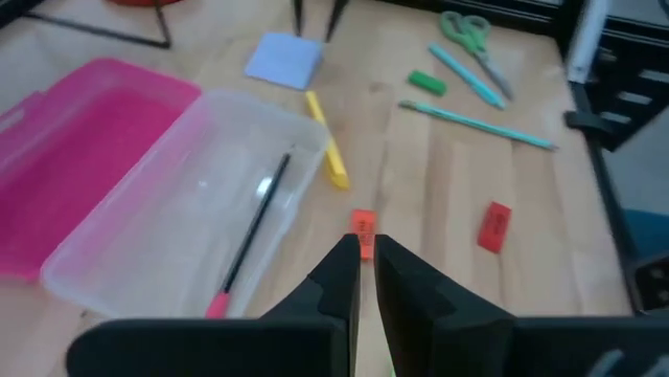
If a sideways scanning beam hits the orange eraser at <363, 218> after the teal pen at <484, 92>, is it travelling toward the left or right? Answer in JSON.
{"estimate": "left"}

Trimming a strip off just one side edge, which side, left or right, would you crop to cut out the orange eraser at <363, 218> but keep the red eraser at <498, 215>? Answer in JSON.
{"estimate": "left"}

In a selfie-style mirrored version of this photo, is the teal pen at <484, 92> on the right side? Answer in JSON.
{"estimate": "no"}

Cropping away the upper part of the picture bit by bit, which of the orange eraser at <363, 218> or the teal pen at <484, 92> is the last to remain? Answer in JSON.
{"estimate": "the orange eraser"}

